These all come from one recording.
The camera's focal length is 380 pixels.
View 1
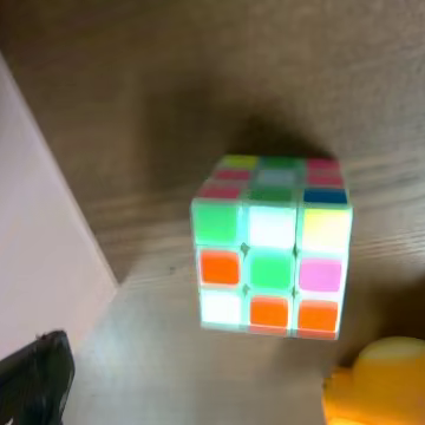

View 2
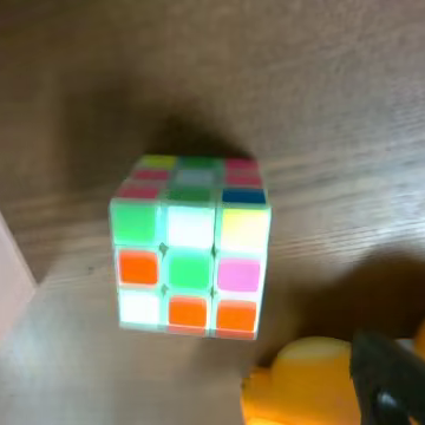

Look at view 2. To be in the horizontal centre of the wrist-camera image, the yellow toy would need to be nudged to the left.
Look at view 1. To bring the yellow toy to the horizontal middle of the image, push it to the left.
